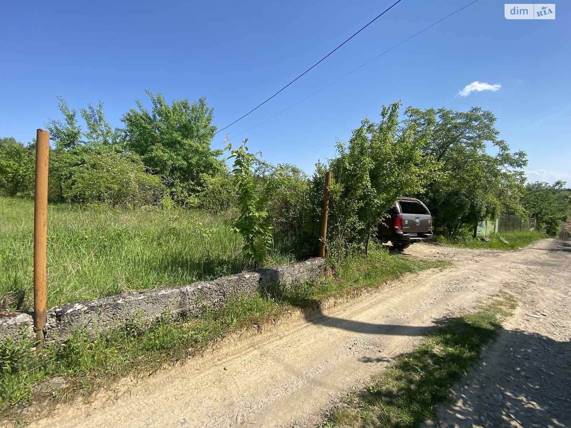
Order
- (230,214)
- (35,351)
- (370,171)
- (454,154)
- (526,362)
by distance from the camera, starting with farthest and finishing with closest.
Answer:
(454,154) → (230,214) → (370,171) → (526,362) → (35,351)

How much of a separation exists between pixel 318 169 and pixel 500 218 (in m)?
20.9

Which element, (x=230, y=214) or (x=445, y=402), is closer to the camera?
(x=445, y=402)

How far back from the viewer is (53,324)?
86.5 inches

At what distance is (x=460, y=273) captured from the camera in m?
6.39

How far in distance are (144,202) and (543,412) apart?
9.87 metres

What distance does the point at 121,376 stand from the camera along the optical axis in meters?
2.15

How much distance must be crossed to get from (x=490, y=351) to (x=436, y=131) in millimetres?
14091

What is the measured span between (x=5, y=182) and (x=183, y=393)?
2549cm

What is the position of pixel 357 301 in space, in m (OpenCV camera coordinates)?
(1.22, 1.48, 4.23)

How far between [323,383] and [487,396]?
1458 millimetres

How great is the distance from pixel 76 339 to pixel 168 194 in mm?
8811

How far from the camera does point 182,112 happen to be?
56.3 ft

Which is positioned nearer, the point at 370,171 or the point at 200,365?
the point at 200,365

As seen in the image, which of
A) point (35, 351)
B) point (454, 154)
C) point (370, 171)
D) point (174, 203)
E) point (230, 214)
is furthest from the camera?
point (454, 154)

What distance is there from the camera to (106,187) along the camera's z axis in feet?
27.8

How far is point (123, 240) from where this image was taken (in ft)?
14.2

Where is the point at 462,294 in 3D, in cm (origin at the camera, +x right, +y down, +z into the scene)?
(342, 156, 486)

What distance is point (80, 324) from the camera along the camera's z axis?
228cm

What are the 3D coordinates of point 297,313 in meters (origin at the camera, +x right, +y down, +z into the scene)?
(0.16, 1.39, 3.51)

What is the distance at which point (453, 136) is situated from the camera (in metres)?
13.6

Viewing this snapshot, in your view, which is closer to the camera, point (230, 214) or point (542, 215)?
point (230, 214)

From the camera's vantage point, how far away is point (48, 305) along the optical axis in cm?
247
